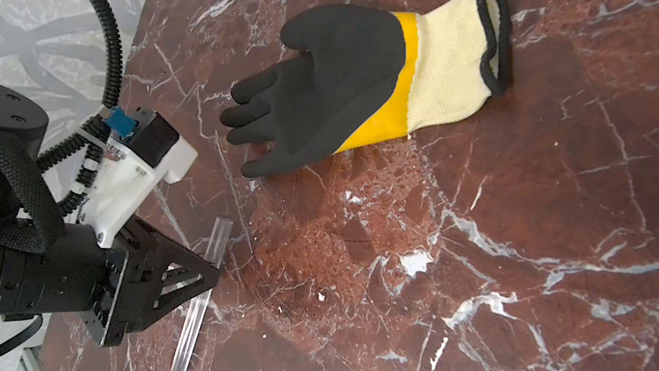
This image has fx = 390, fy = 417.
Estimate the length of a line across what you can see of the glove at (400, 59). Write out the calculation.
Actual size ≈ 24.0 cm
Edge pixels: (221, 113), (510, 26)
Size in pixels = √((510 − 221)² + (113 − 26)²) = 302 px
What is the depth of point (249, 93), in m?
0.346
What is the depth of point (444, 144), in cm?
24.9
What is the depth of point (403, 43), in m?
0.266
